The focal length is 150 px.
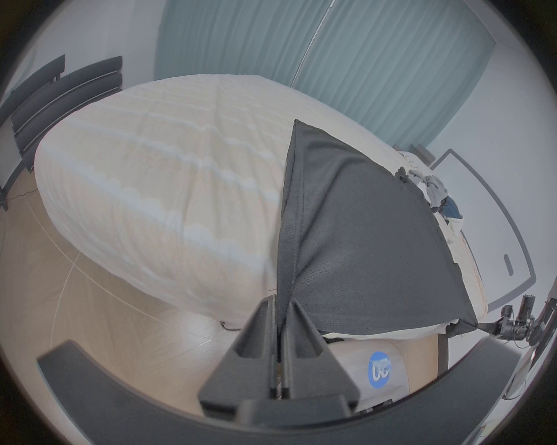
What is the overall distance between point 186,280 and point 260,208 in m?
0.097

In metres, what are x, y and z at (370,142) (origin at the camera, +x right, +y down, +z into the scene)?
(0.490, -0.429, 0.662)

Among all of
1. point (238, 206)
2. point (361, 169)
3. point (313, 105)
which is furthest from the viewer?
point (313, 105)

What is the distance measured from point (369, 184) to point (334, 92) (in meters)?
1.502

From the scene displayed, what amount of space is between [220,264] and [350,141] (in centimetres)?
55.5

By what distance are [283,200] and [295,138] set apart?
17.0cm

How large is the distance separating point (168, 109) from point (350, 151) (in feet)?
1.324

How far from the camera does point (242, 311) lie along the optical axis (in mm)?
137

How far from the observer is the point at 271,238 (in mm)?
135

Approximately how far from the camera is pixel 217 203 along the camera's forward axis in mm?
134

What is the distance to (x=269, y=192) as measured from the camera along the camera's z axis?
0.167 m

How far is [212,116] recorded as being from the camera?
0.218 m

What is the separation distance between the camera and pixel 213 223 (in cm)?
12.3

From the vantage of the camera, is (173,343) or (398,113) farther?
(398,113)

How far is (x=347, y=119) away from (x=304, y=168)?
98.9cm

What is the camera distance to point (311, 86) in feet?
3.656

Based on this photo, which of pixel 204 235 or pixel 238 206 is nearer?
pixel 204 235

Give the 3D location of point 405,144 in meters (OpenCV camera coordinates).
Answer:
(1.547, -0.949, 1.350)

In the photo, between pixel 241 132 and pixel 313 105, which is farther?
pixel 313 105

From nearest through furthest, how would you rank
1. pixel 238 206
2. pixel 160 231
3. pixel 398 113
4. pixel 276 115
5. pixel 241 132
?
pixel 160 231 → pixel 238 206 → pixel 241 132 → pixel 276 115 → pixel 398 113

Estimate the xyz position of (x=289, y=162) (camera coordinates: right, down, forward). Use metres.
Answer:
(0.015, -0.086, 0.207)

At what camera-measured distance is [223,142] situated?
0.623ft

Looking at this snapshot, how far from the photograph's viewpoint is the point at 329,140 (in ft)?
0.992
